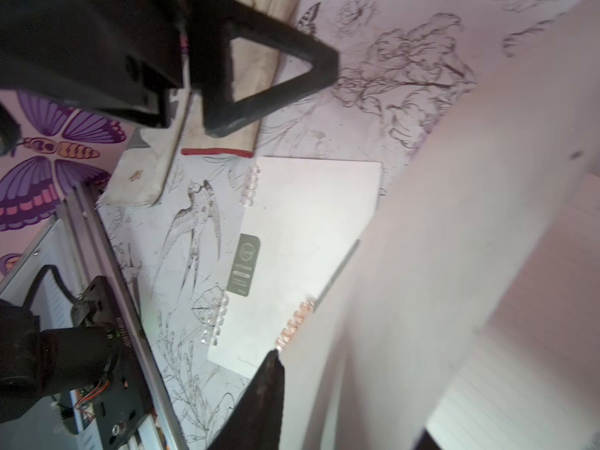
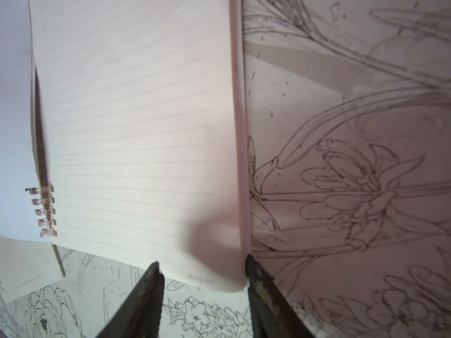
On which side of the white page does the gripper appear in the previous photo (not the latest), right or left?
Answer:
Left
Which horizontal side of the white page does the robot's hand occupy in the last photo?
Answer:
Right
